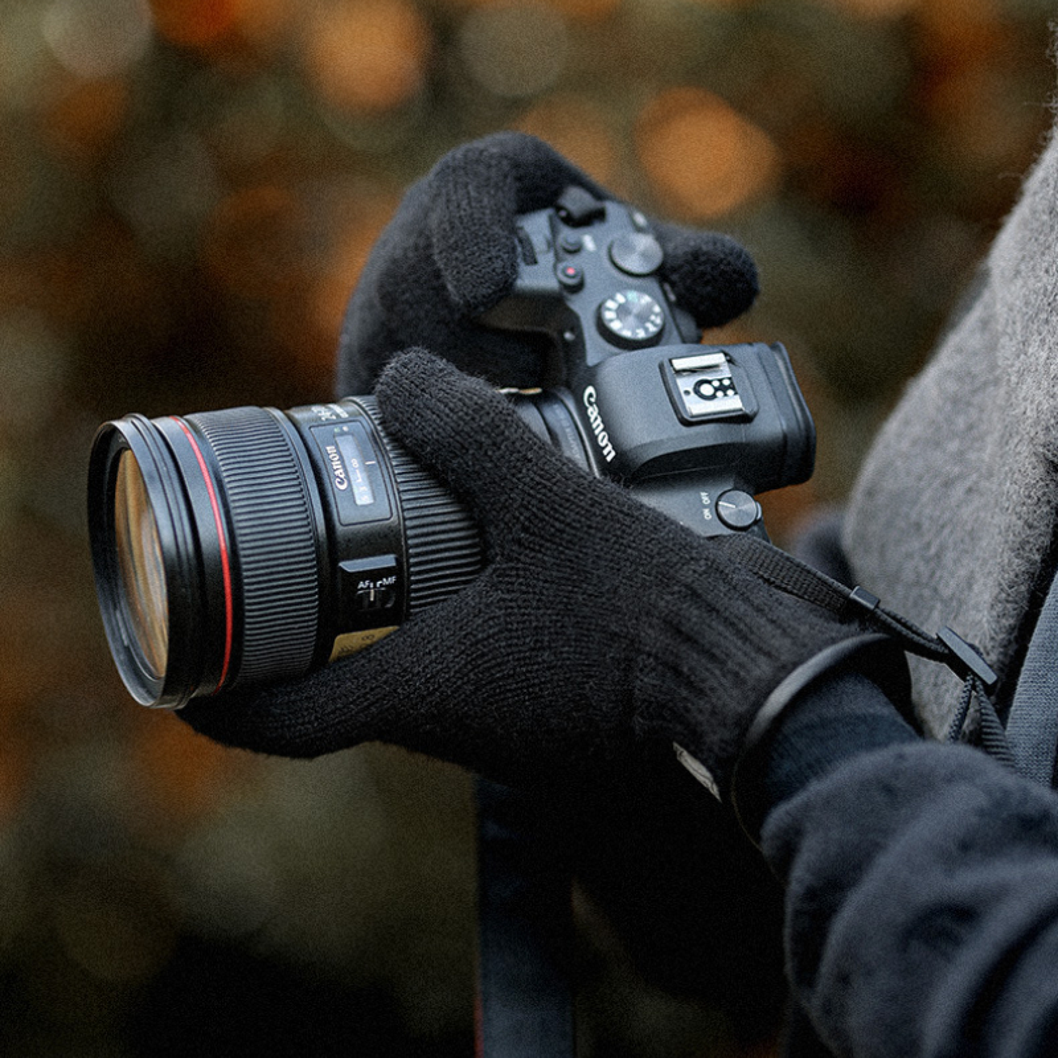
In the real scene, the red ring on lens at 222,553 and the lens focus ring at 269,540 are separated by 0.6 inches, point to point.
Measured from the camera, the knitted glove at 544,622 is 19.8 inches away.
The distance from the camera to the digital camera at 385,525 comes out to 20.4 inches.
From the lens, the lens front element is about 21.4 inches away.
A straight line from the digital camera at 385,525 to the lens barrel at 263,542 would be 1.5 inches long.
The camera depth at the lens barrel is 19.8 inches.
